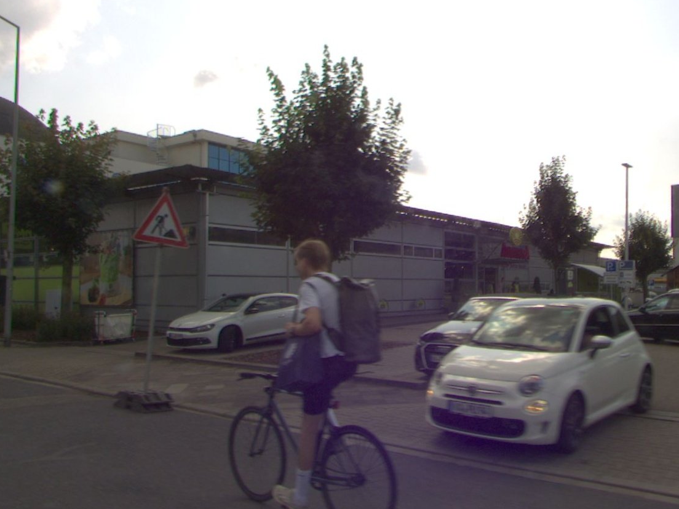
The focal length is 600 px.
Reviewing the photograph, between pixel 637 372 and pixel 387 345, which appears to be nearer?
pixel 387 345

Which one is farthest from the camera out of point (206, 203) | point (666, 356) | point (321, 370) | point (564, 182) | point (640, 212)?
point (640, 212)

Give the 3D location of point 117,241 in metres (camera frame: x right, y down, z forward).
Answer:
(-8.19, -0.43, 24.26)

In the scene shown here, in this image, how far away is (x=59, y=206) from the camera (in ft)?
61.3

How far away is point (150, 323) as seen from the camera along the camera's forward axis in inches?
894

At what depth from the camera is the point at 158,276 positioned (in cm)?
2264

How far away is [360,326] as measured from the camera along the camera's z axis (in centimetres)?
382

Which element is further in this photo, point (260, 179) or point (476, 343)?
point (260, 179)

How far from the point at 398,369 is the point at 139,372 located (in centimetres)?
952

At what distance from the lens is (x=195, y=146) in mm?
60700

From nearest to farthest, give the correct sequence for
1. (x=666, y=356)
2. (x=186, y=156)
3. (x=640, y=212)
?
(x=666, y=356) → (x=640, y=212) → (x=186, y=156)

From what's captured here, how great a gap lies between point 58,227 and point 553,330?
53.7ft

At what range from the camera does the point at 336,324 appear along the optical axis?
3620 millimetres

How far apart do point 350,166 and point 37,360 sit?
313 inches

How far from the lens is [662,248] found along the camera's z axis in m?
36.7

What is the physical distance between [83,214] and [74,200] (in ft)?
1.67

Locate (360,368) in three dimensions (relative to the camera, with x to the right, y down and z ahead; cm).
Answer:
(14, 68, 375)

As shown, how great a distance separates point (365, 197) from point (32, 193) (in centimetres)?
1114

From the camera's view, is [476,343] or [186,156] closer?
[476,343]

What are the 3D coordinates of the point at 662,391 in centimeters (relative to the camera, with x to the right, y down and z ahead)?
(497, 202, 866)

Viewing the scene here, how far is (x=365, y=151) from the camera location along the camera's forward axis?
14299mm

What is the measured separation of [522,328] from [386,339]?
180 inches

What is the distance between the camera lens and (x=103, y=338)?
1754 centimetres
